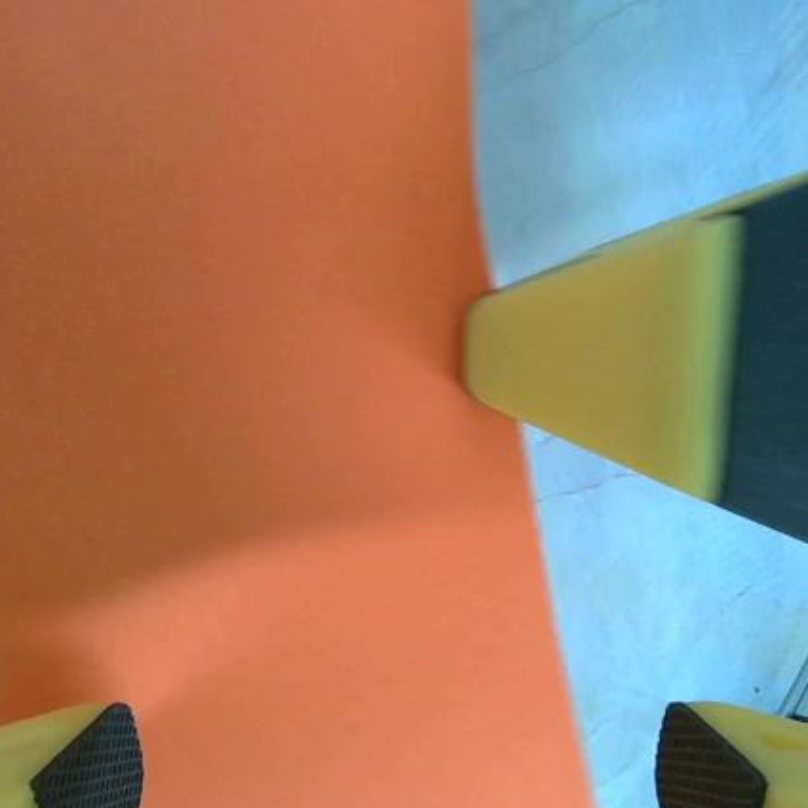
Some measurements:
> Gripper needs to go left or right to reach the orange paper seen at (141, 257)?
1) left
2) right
1
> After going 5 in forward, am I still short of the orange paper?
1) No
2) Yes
1
